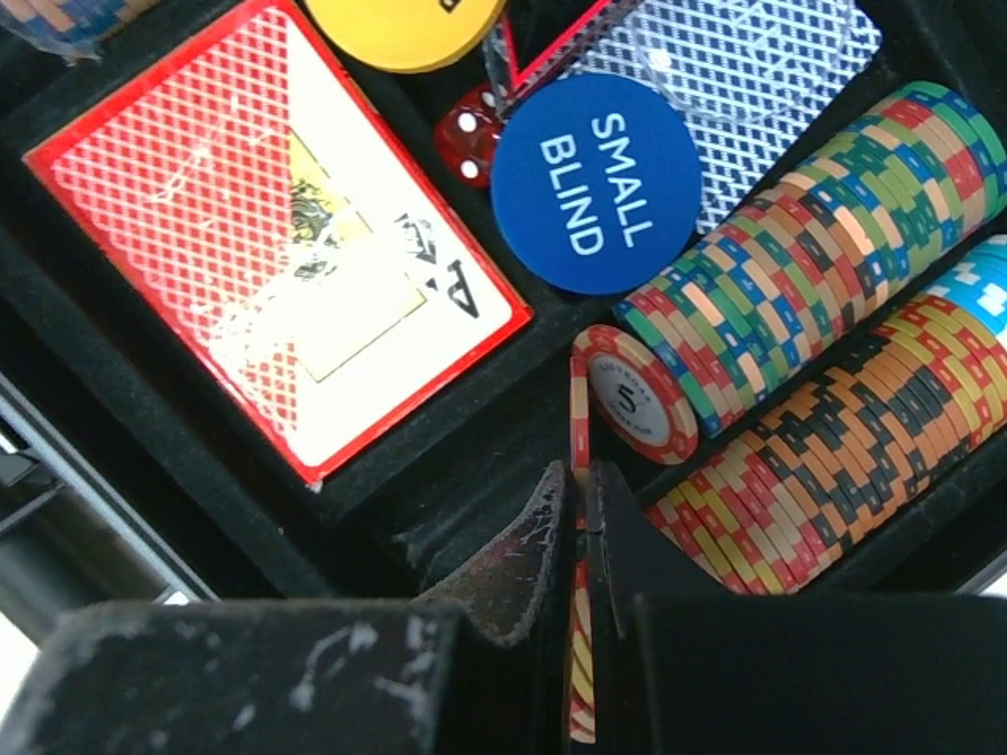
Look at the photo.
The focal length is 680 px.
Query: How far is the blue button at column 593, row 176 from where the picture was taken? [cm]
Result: About 15.3 cm from the camera.
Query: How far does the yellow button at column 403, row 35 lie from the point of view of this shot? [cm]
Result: The camera is 14.1 cm from the yellow button at column 403, row 35.
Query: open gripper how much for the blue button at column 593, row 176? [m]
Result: I'd put it at 0.048 m.
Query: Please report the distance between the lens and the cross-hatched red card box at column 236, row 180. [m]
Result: It's about 0.146 m away.
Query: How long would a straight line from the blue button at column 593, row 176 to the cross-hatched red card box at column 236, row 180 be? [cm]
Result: That's roughly 7.8 cm.
